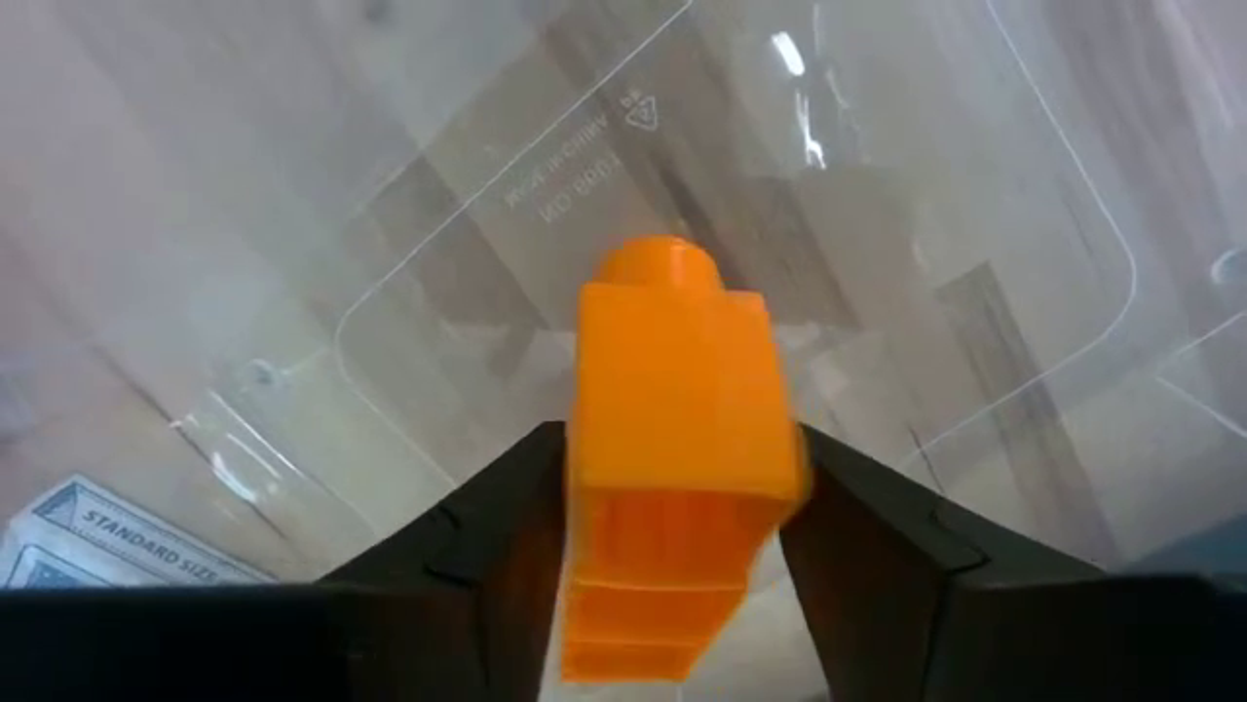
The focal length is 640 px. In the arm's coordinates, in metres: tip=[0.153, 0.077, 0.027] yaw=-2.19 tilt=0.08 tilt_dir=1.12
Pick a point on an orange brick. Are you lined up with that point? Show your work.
Orange brick: at (682, 459)
Going straight down, the gripper lands at: (683, 455)
Gap right in the image ≈ -0.001 m
Gap up in the image ≈ 0.013 m
Image right, in the arm's axes = (cos(yaw), sin(yaw)) = (cos(-2.19), sin(-2.19)) = (-0.580, -0.814)
Image up, in the arm's axes = (-sin(yaw), cos(yaw)) = (0.814, -0.580)
Move = gap right * image right + gap up * image up = -0.001 * (-0.580, -0.814) + 0.013 * (0.814, -0.580) = (0.011, -0.007) m
Target = tip + move = (0.153, 0.077) + (0.011, -0.007) = (0.164, 0.070) m
Distance to move = sqrt(0.011^2 + (-0.007)^2) = 0.013 m
Lined up (within 0.02 m)? 0.013 < 0.02, so yes
